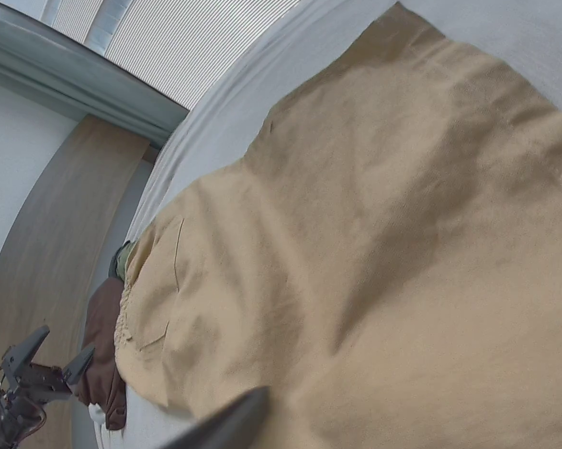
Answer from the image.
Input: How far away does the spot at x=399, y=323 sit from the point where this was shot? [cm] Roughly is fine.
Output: The distance from the camera to the spot at x=399, y=323 is 8 centimeters.
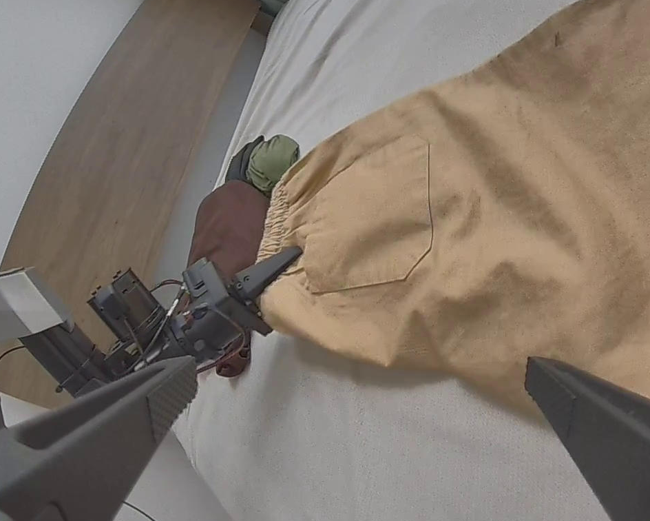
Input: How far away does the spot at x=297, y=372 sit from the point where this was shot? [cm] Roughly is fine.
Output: The distance from the camera to the spot at x=297, y=372 is 39 centimeters.
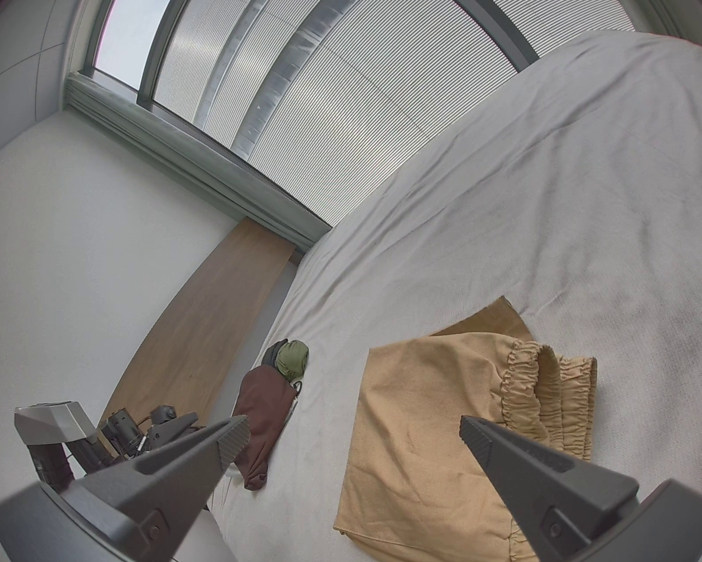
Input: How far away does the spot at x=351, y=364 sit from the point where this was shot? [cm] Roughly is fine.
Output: The distance from the camera to the spot at x=351, y=364 is 40 centimeters.
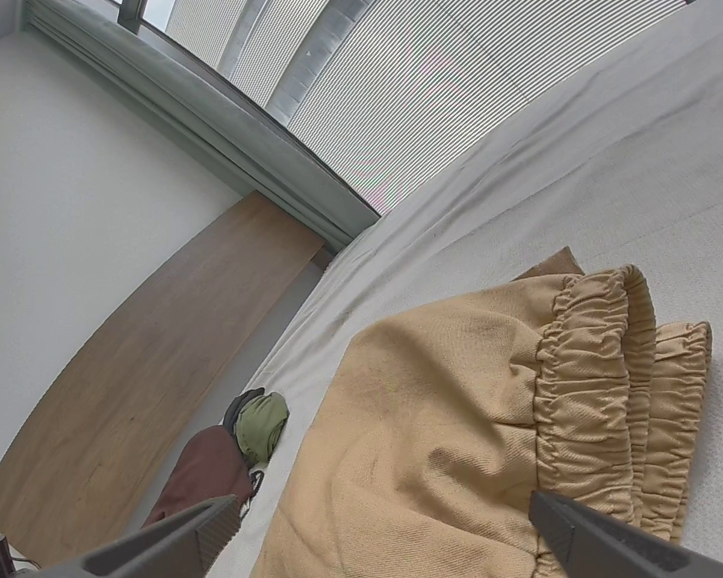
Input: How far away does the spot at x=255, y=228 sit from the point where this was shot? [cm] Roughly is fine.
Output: The distance from the camera to the spot at x=255, y=228 is 125 centimeters.
